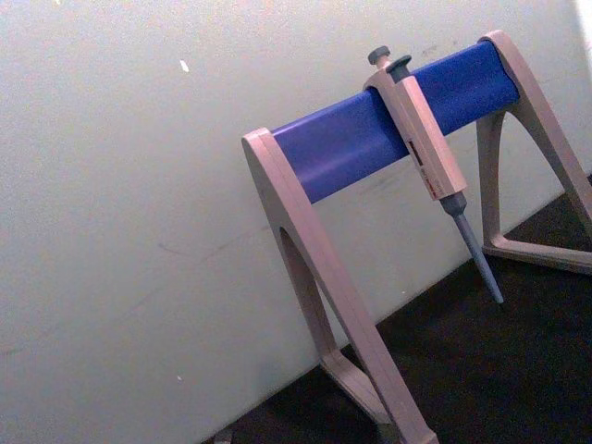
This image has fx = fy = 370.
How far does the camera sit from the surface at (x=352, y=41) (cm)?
The surface at (x=352, y=41) sits about 44.0 cm away.

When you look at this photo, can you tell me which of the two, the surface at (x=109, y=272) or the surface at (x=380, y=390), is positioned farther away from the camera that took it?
The more distant is the surface at (x=109, y=272).

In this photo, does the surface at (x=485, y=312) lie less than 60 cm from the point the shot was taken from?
yes

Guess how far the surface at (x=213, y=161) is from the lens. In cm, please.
40.2 cm, roughly.

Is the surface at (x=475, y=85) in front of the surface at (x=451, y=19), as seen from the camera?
yes

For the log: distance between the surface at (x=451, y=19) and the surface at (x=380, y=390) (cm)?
They're about 47.2 cm apart.

